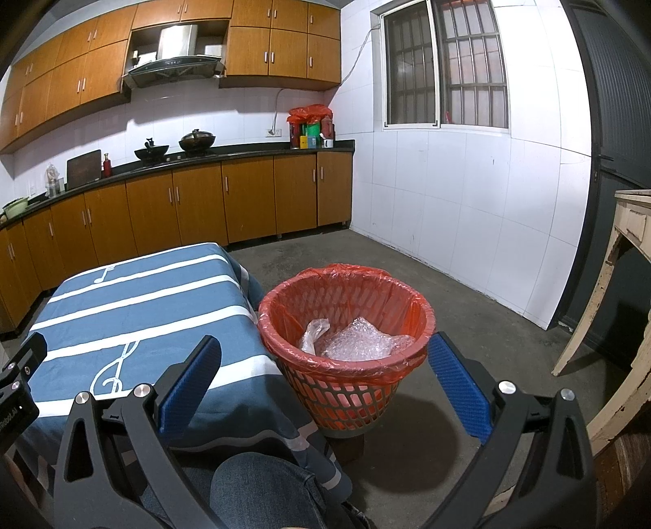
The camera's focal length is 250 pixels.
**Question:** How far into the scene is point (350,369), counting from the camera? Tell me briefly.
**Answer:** The depth of point (350,369) is 0.27 m.

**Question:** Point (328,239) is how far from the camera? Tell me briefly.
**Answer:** Point (328,239) sits 2.14 m from the camera.

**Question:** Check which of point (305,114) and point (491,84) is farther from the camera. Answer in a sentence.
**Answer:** From the camera's viewpoint, the farther of point (305,114) and point (491,84) is point (305,114).

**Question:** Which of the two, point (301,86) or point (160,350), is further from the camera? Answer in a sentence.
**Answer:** In this photo, of point (301,86) and point (160,350), the more distant one is point (301,86).

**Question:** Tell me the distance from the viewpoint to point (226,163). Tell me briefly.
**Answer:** Judging by eye, point (226,163) is 1.62 m from the camera.

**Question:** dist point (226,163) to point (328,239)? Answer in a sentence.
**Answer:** Point (328,239) lies at a distance from point (226,163) of about 1.06 m.

